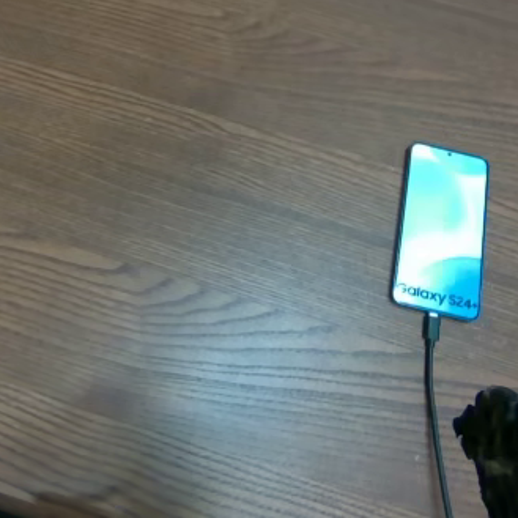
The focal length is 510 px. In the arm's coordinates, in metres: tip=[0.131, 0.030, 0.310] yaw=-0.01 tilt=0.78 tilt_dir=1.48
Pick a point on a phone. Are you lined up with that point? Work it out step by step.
Phone: at (444, 210)
Going straight down, the gripper lands at: (156, 408)
Offset right in the picture ~ 0.254 m
Offset up in the picture ~ 0.171 m
Picture right, in the arm's axes = (cos(yaw), sin(yaw)) = (cos(-0.01), sin(-0.01)) = (1.000, -0.010)
Picture up, in the arm's axes = (-sin(yaw), cos(yaw)) = (0.010, 1.000)
Move = offset right * picture right + offset up * picture up = 0.254 * (1.000, -0.010) + 0.171 * (0.010, 1.000) = (0.256, 0.168) m
Target = tip + move = (0.131, 0.030) + (0.256, 0.168) = (0.387, 0.198) m
Distance to move = sqrt(0.256**2 + 0.168**2) = 0.306 m
Lined up (within 0.02 m)? 0.306 >= 0.02, so no
